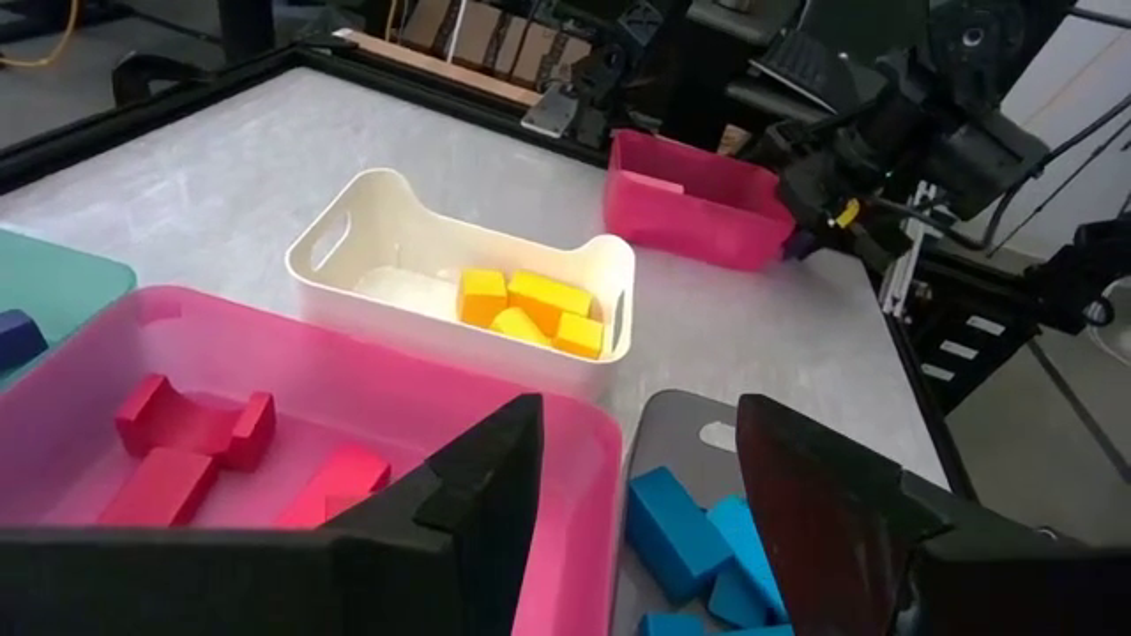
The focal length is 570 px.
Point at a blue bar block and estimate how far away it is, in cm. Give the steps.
Location: (677, 541)
Edges: (638, 555), (702, 511)
Size in the image = √((702 - 638)² + (555 - 511)²) = 78 px
Real size ≈ 4.4 cm
Depth = focal length · real size / size in the image = 570 · 4.4 / 78 = 32.2 cm
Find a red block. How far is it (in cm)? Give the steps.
Location: (159, 497)
Edges: (134, 474), (191, 518)
Size in the image = √((191 - 134)² + (518 - 474)²) = 72 px
Real size ≈ 3.3 cm
Depth = focal length · real size / size in the image = 570 · 3.3 / 72 = 26.1 cm
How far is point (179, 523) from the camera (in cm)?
25.7
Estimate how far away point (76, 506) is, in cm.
25.9
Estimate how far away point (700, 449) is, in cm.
33.4
